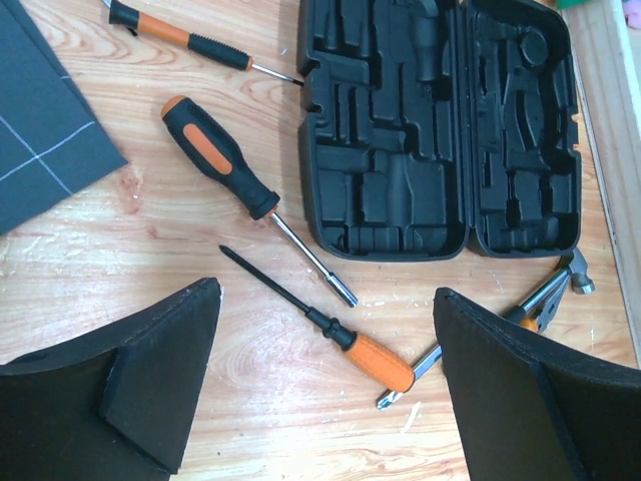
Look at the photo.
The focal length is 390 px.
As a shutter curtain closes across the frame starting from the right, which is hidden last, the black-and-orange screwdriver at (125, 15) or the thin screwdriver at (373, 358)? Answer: the black-and-orange screwdriver
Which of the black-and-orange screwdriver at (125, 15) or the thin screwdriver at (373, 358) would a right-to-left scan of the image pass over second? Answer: the black-and-orange screwdriver
